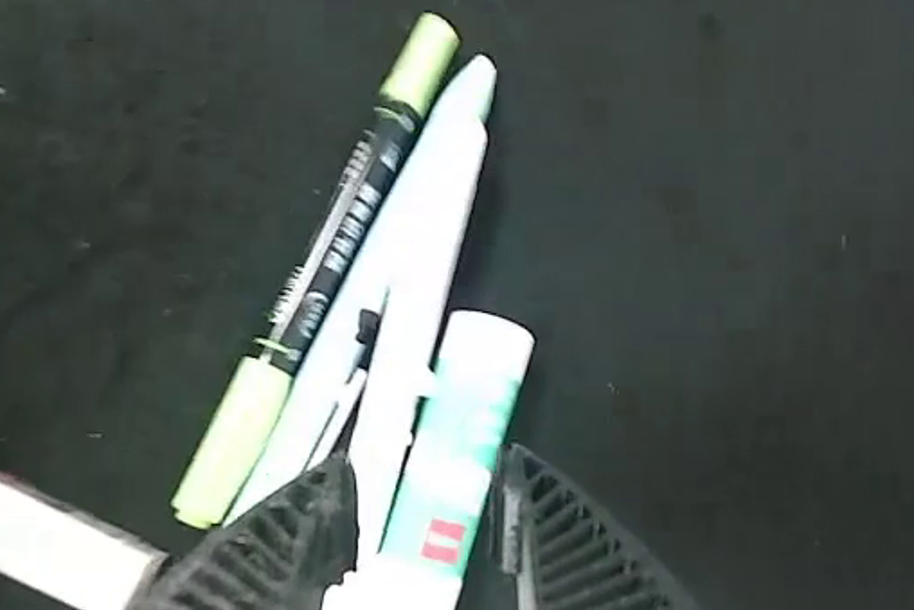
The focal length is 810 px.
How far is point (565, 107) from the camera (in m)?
0.213
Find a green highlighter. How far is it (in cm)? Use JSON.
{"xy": [245, 418], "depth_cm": 18.8}
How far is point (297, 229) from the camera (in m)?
0.206
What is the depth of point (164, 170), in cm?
20.8
